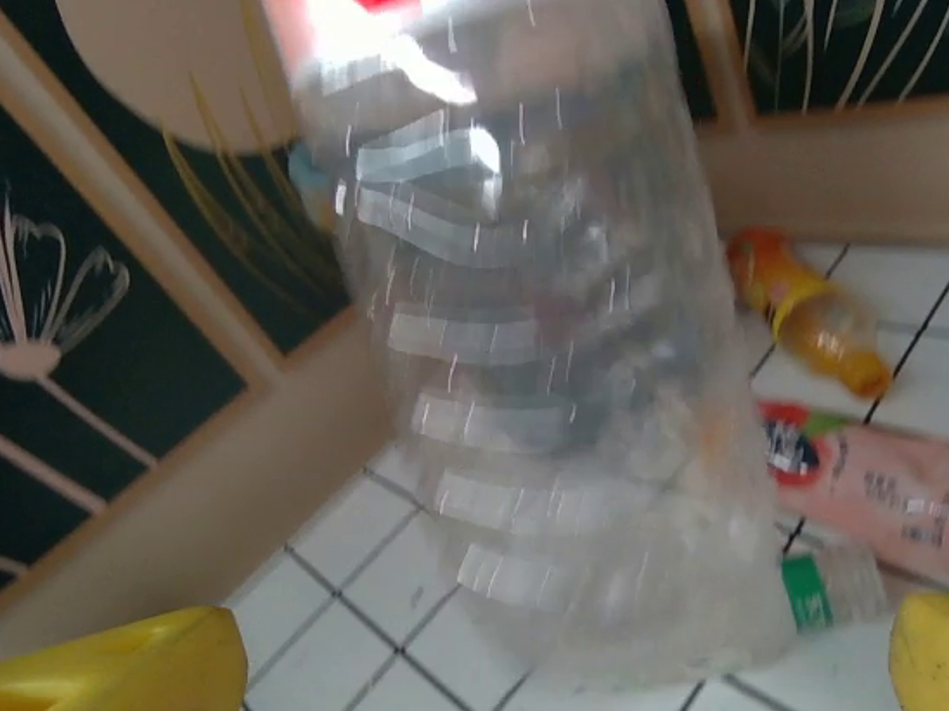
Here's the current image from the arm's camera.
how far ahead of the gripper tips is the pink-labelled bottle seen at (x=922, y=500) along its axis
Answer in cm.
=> That'd be 20.8 cm.
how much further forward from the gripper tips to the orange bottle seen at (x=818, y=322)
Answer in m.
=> Looks like 0.390 m.
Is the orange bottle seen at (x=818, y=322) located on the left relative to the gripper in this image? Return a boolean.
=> False
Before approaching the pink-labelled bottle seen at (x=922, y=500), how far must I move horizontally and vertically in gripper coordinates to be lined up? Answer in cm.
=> Shift 18.3 cm right and 12.8 cm down.
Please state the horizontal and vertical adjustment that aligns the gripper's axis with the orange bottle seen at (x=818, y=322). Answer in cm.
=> Shift 19.1 cm right and 10.5 cm down.
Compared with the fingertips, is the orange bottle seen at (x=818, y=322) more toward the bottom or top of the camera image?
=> The orange bottle seen at (x=818, y=322) is closer to the top edge than the fingertips.
